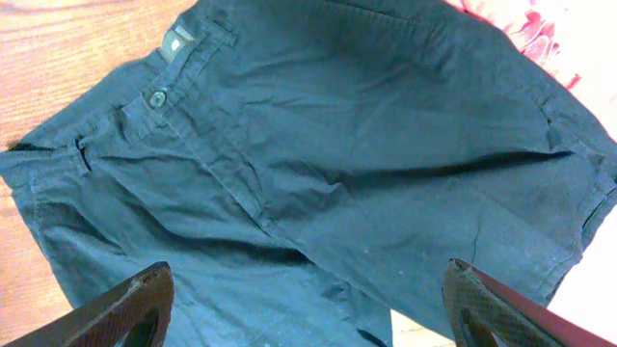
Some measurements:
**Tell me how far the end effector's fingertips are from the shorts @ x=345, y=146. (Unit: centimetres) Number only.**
25.4

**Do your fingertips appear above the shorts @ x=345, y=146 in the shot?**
no

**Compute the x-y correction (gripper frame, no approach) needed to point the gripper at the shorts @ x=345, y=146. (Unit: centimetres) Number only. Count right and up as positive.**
[4.1, -4.3]

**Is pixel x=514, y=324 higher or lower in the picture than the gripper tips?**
lower

